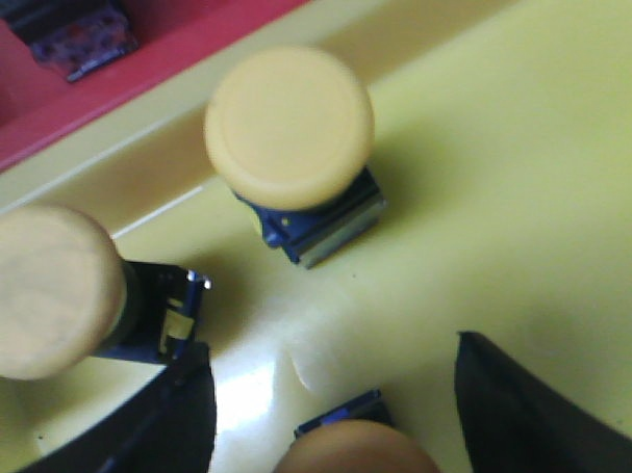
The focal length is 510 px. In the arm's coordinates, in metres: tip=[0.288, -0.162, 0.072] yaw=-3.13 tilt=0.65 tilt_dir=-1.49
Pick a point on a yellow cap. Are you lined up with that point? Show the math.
Yellow cap: at (287, 127)
Going straight down, the gripper lands at: (353, 382)
Offset right in the picture ≈ -0.010 m
Offset up in the picture ≈ 0.055 m
Picture right, in the arm's axes = (cos(yaw), sin(yaw)) = (cos(-3.13), sin(-3.13)) = (-1.000, -0.012)
Picture up, in the arm's axes = (-sin(yaw), cos(yaw)) = (0.012, -1.000)
Move = offset right × picture right + offset up × picture up = -0.010 × (-1.000, -0.012) + 0.055 × (0.012, -1.000) = (0.011, -0.055) m
New position = tip + move = (0.288, -0.162) + (0.011, -0.055) = (0.299, -0.217) m
Distance to move = √(0.011² + (-0.055)²) = 0.056 m
Lined up (within 0.02 m)? 0.056 ≥ 0.02, so no
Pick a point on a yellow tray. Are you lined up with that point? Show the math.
Yellow tray: at (519, 158)
Going straight down, the gripper lands at: (353, 382)
Offset right in the picture ≈ 0.064 m
Offset up in the picture ≈ 0.078 m
Picture right, in the arm's axes = (cos(yaw), sin(yaw)) = (cos(-3.13), sin(-3.13)) = (-1.000, -0.012)
Picture up, in the arm's axes = (-sin(yaw), cos(yaw)) = (0.012, -1.000)
Move = offset right × picture right + offset up × picture up = 0.064 × (-1.000, -0.012) + 0.078 × (0.012, -1.000) = (-0.063, -0.079) m
New position = tip + move = (0.288, -0.162) + (-0.063, -0.079) = (0.225, -0.241) m
Distance to move = √((-0.063)² + (-0.079)²) = 0.101 m
Lined up (within 0.02 m)? 0.101 ≥ 0.02, so no
